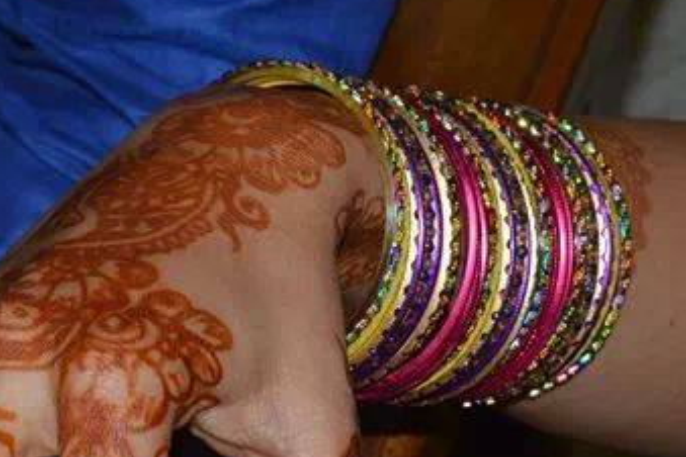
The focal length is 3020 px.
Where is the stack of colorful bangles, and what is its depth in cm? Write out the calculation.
Pixel: (480, 243)
Edges: (407, 89), (549, 389)
Apparent size = sqrt((549 - 407)^2 + (389 - 89)^2) = 332 px
Real size: about 6.8 cm
Depth = focal length * real size / apparent size = 3020 * 6.8 / 332 = 61.9 cm
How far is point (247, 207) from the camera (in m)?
0.576
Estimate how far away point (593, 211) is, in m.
0.625
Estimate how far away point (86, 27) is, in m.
0.696
